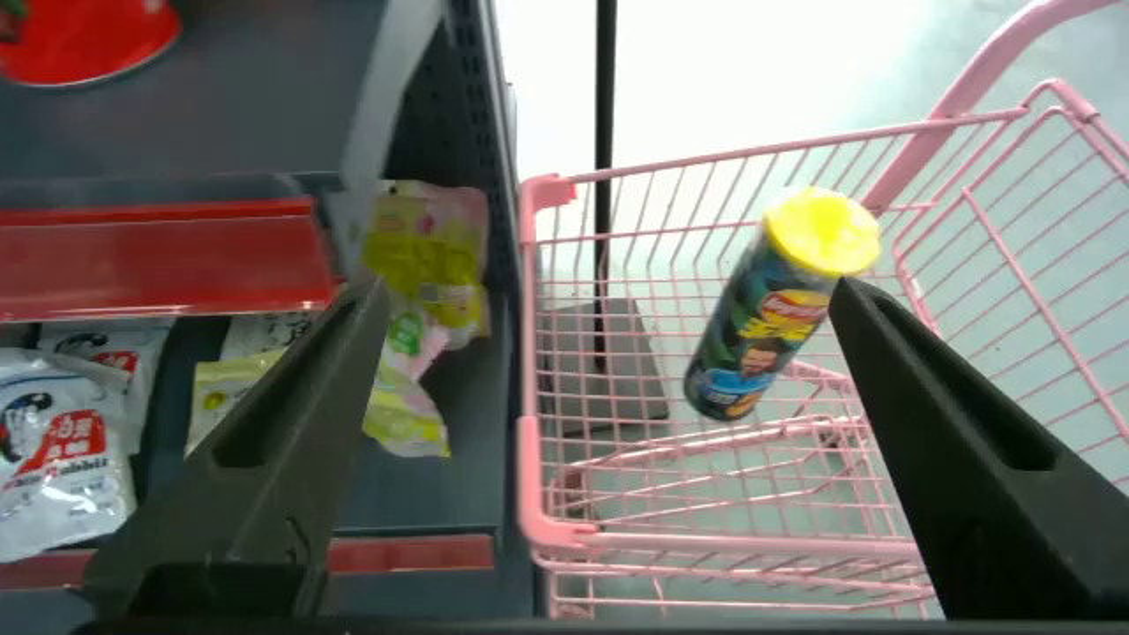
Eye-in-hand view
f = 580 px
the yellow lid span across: 6 centimetres
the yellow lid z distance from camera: 31 centimetres
